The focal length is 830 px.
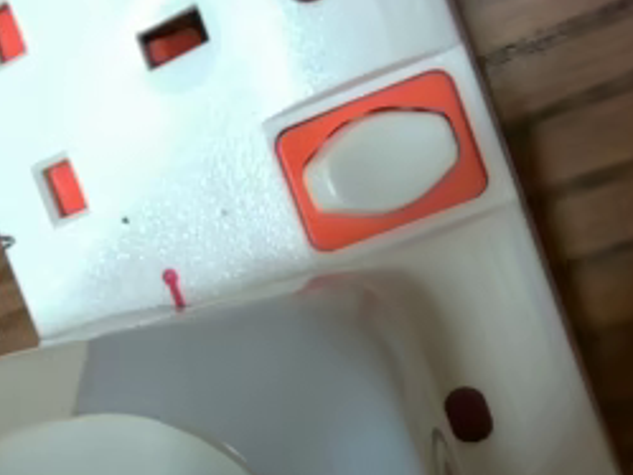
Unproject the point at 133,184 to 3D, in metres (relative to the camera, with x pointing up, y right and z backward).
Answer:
(0.007, -0.024, -0.105)

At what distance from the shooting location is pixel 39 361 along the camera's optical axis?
0.268 ft

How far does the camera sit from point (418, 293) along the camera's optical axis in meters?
0.099

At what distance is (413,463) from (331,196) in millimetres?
37

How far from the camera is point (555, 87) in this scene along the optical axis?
0.386 ft

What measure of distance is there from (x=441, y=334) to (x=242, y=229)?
0.026 meters

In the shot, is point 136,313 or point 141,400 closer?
point 141,400

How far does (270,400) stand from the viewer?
2.86 inches

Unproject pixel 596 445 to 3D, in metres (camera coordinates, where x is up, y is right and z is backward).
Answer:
(-0.025, 0.033, -0.105)

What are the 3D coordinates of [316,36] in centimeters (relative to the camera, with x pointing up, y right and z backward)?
(2.3, -0.1, -9.9)

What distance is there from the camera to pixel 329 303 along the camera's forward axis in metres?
0.082

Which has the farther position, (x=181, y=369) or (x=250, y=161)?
(x=250, y=161)

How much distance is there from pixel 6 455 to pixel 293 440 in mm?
29

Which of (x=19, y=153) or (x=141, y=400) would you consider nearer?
(x=141, y=400)

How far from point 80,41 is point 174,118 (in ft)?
0.053

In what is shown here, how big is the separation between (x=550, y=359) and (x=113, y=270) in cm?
5.5

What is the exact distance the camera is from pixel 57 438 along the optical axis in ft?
0.245

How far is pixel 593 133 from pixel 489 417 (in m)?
0.041

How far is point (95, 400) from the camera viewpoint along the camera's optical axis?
0.075 metres

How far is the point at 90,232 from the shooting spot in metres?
0.107

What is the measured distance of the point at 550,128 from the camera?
0.118 meters
